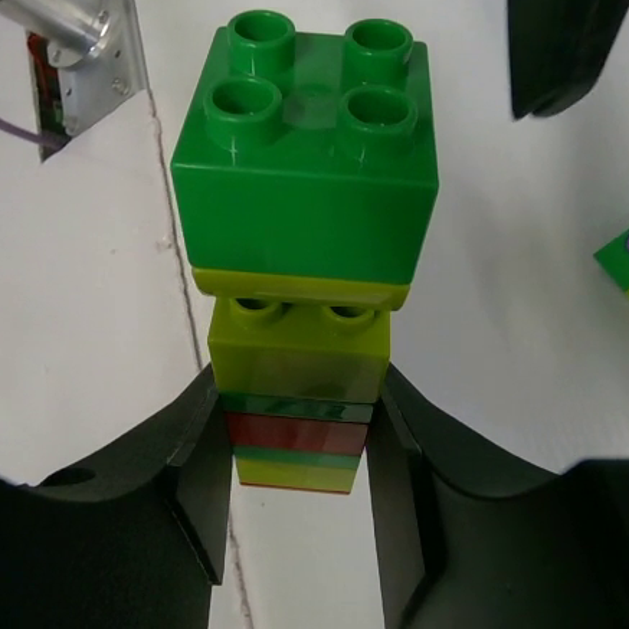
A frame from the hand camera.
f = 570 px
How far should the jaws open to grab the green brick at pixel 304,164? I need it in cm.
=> I'd put it at 3.1 cm.
